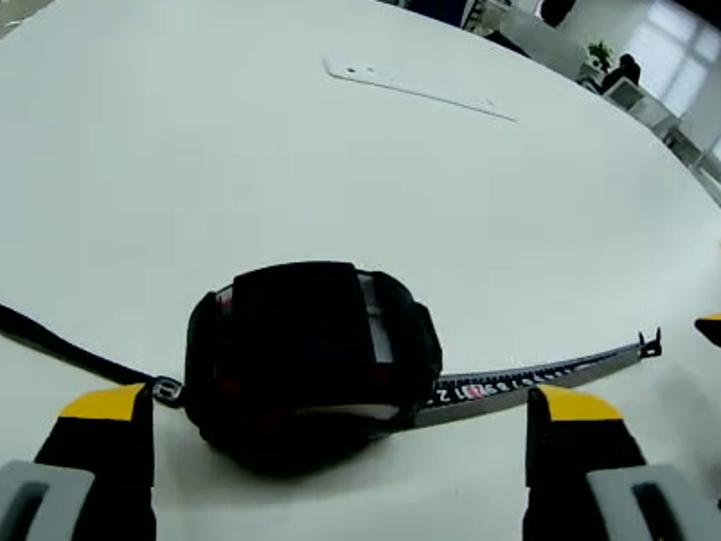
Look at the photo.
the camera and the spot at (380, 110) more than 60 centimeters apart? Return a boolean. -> false
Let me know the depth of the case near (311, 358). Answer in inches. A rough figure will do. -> The camera is 4 inches from the case near (311, 358).
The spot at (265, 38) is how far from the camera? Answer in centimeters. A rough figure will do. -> Looks like 41 centimeters.
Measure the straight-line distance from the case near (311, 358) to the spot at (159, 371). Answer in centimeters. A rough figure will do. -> Roughly 10 centimeters in a straight line.
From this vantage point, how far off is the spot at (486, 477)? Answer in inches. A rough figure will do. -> Somewhere near 7 inches.
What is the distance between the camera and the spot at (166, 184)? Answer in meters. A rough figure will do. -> 0.21 meters, roughly.
